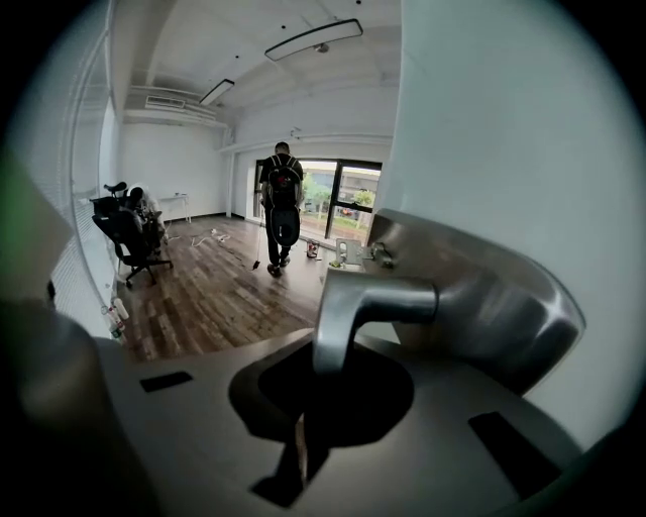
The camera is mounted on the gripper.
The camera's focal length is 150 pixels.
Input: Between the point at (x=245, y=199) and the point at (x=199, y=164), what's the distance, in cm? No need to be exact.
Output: About 185 cm
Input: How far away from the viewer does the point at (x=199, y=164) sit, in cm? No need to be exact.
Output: About 340 cm
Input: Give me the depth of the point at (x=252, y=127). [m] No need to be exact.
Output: About 3.15 m
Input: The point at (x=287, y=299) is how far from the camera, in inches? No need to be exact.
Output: About 61 in
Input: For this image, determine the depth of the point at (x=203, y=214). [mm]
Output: About 4103 mm
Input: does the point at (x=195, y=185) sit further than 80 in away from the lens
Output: Yep
